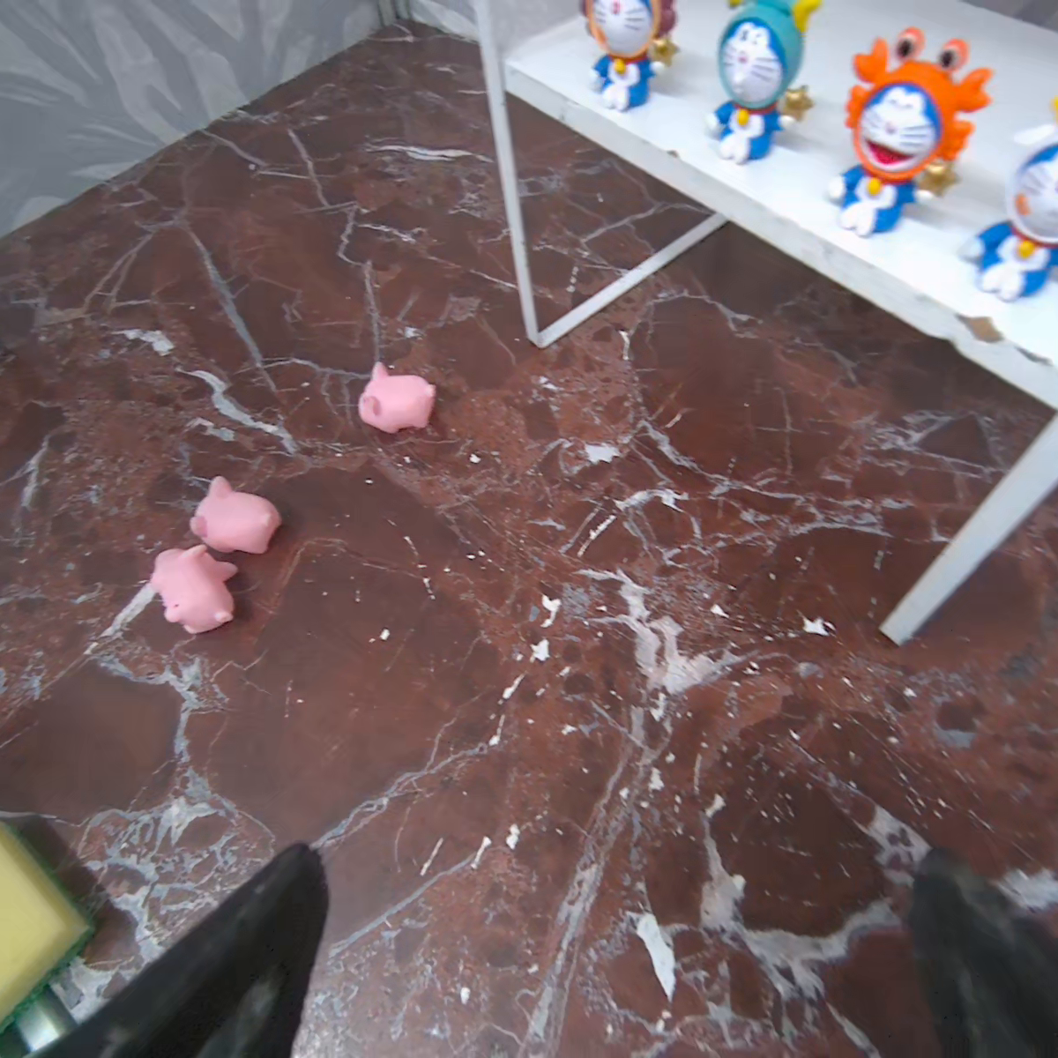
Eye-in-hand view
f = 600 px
**Question:** If the teal figurine at (x=751, y=75) were shoved sideways into the pig at (x=234, y=523), which side of the teal figurine at (x=751, y=75) would take the hit, right or left, as the camera sees it?
**Answer:** Left.

**Question:** With the gripper at the image centre, which of its sides is more likely to bump the orange crab figurine at (x=910, y=104), right or left?
**Answer:** Right.

**Question:** Would pushing the orange crab figurine at (x=910, y=104) to the right, as seen from the camera, move it toward the pig at (x=234, y=523)?
**Answer:** No.

**Question:** Suppose one were moved onto the camera's line of sight to the other, both keeping their distances. Which of the pig at (x=234, y=523) or the orange crab figurine at (x=910, y=104) would be blocked?
**Answer:** The pig.

**Question:** Would a person facing the camera need to reach to their left to get the teal figurine at (x=751, y=75)?
**Answer:** Yes.

